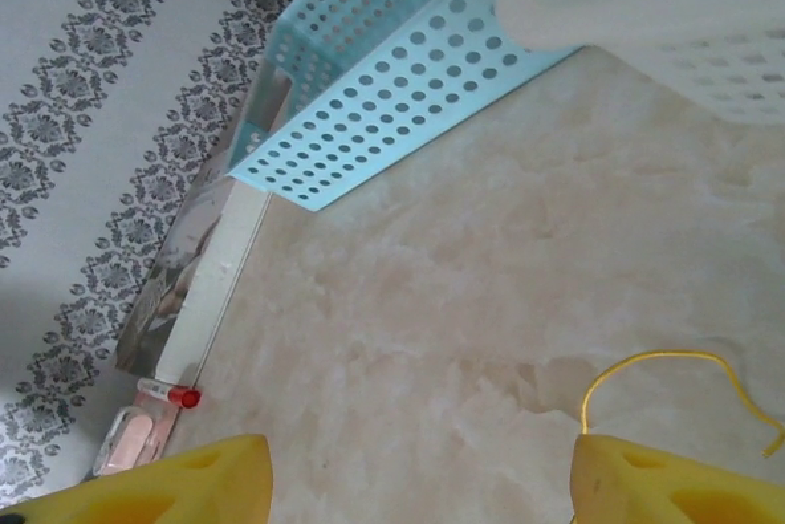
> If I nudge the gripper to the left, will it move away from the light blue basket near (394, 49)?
no
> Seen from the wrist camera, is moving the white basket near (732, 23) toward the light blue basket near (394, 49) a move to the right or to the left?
left
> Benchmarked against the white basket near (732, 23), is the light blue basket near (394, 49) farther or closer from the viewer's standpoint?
farther
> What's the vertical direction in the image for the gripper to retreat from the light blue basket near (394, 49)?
down
